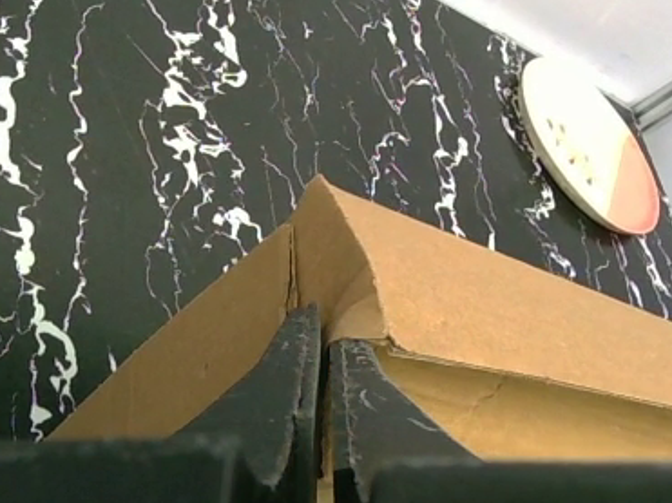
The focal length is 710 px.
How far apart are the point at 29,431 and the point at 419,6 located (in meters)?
0.514

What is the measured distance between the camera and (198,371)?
18.6 cm

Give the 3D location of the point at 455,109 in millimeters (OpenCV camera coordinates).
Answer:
(102, -122, 603)

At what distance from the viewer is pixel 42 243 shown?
0.321 meters

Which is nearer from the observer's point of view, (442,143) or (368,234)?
(368,234)

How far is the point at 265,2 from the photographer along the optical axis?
0.507m

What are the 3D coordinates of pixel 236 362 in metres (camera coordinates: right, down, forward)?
(-0.024, 0.027, 0.169)

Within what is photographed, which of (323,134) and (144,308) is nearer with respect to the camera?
(144,308)

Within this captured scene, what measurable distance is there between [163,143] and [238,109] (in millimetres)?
66

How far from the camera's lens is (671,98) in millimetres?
886

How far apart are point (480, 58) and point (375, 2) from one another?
0.132 m

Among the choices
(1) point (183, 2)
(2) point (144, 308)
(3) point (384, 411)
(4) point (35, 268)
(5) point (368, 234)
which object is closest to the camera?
(3) point (384, 411)

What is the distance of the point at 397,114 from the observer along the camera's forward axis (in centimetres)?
54.5

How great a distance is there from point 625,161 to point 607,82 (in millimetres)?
168

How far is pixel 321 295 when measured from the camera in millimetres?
148

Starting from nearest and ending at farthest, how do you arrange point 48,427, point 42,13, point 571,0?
point 48,427 → point 42,13 → point 571,0

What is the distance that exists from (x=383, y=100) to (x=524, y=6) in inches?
11.77

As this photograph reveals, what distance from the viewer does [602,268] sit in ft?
2.083

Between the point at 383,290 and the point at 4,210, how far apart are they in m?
0.242

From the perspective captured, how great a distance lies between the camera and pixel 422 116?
1.858 ft

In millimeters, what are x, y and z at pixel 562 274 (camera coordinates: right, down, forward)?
(188, 19, 587)

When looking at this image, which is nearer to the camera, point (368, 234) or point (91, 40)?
point (368, 234)

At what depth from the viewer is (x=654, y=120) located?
2.965ft
